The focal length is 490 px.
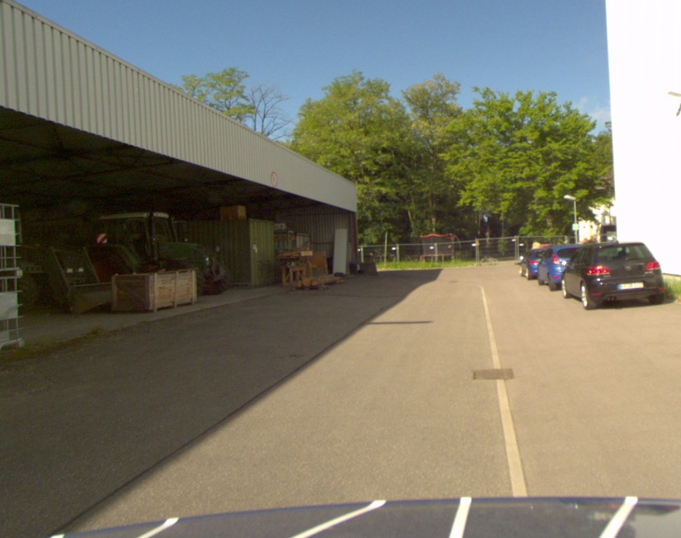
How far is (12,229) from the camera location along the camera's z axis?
30.8 ft

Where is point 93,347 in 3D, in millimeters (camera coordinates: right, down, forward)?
(-4122, 1381, 10223)

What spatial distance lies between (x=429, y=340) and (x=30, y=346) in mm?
7255

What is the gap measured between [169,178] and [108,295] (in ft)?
29.6

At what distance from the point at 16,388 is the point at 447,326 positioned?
22.4ft

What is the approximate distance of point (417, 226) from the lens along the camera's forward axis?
2064 inches

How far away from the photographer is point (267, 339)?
9.77m

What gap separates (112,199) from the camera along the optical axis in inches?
1057

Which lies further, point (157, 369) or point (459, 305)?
point (459, 305)

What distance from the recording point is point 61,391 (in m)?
7.21

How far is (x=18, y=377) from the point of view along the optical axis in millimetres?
8240

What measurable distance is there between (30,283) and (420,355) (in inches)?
451

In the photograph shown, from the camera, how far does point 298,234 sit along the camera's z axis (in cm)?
2984

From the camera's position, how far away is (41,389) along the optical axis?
7409 mm

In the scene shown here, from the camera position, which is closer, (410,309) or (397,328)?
(397,328)

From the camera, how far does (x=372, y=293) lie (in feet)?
59.4

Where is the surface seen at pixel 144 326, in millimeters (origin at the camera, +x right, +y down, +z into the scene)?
(-4029, 1258, 12343)

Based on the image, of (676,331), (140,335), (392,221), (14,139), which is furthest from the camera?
(392,221)

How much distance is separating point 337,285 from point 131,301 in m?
9.89

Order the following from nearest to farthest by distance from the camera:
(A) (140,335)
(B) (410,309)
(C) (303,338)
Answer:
(C) (303,338) → (A) (140,335) → (B) (410,309)

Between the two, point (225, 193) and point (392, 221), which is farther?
point (392, 221)

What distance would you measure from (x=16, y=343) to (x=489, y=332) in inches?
353

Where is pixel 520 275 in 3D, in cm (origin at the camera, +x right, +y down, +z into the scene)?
(946, 38, 2411)
